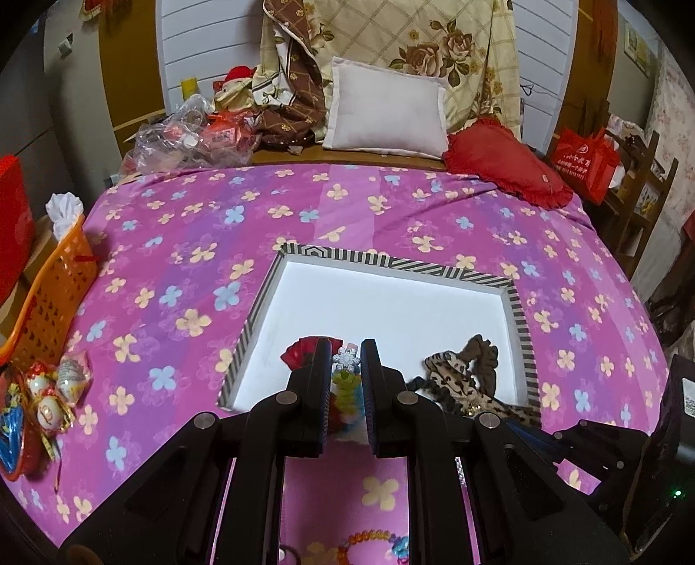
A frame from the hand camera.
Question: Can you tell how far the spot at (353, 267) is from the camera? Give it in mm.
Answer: 360 mm

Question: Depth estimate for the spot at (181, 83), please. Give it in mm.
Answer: 664 mm

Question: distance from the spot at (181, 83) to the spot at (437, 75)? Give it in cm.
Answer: 96.9 cm

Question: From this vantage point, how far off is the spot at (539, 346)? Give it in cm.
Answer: 29.8 cm

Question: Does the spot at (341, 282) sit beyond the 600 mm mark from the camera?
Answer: No

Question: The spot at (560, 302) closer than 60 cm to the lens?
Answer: Yes

